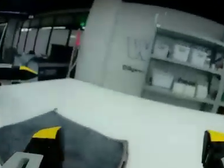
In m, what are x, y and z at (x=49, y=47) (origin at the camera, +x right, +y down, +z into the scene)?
(-2.312, -1.267, 3.899)

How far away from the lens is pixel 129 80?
8.982 ft

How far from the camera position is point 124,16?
2.573m

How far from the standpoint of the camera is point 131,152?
34.9cm

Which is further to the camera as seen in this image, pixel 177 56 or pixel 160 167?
pixel 177 56

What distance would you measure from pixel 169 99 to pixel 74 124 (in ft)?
8.075

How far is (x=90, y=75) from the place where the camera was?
280.8cm

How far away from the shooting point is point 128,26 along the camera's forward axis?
2.582 m

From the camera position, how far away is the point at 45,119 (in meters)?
0.410

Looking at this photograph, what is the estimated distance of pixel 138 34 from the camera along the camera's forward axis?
2.550 m

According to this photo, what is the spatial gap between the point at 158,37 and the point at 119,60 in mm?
1024

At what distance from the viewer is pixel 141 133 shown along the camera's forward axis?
0.471 metres

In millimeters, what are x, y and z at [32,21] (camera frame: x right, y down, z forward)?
(-3746, -2676, 4131)

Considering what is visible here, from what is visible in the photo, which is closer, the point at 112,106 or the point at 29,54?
the point at 112,106

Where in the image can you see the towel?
(81, 153)

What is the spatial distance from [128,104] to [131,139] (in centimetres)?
39.3

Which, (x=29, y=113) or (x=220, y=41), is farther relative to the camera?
(x=220, y=41)

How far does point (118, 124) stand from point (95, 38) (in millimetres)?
2489
